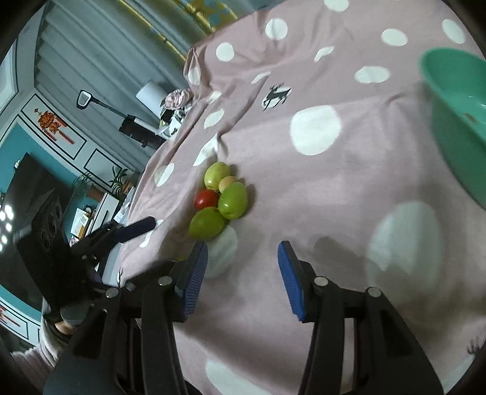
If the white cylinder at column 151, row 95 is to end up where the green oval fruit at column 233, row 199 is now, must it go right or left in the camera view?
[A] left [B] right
[B]
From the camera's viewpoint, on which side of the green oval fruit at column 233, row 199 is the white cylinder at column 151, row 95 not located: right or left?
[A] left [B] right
[B]
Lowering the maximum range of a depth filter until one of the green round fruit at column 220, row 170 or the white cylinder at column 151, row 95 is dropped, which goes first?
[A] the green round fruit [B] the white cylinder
[B]
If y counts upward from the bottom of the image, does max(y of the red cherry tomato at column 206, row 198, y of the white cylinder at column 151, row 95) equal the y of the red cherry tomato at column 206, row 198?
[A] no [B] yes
[A]
